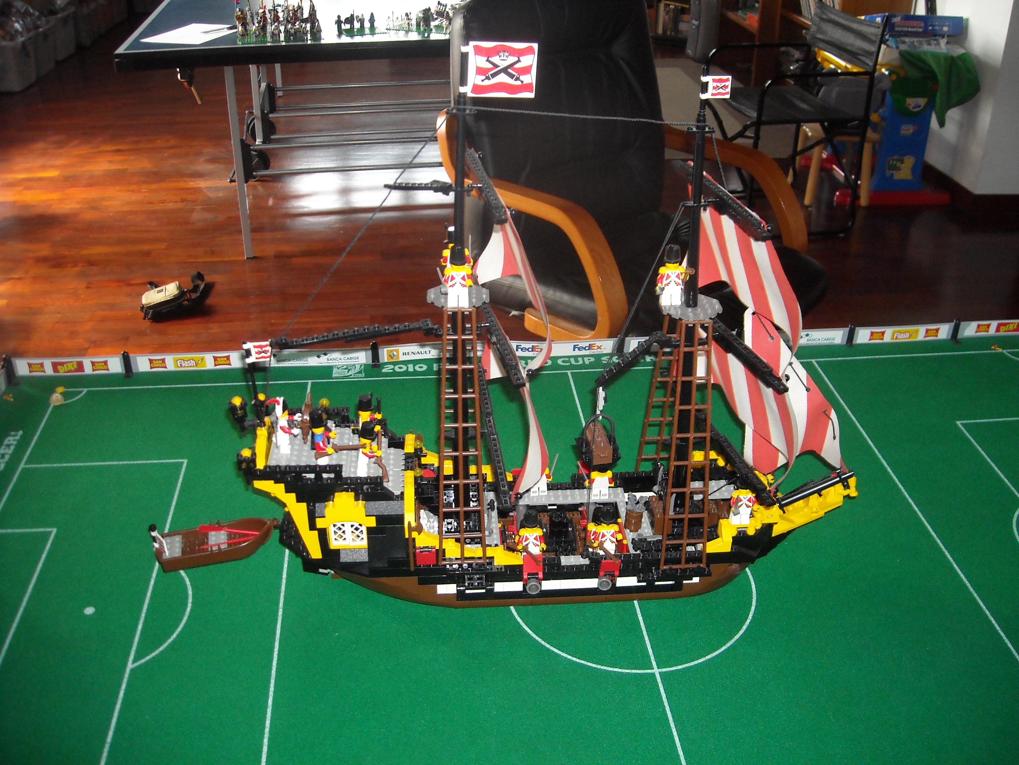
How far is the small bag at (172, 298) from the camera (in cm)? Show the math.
Opposite edges: (142, 301), (206, 287)
Real size ~ 19.7 cm
Apparent size = sqrt((206 - 142)**2 + (301 - 287)**2) = 66 px
Focal length ~ 1030 px
Depth = focal length * real size / apparent size = 1030 * 19.7 / 66 = 307.4 cm
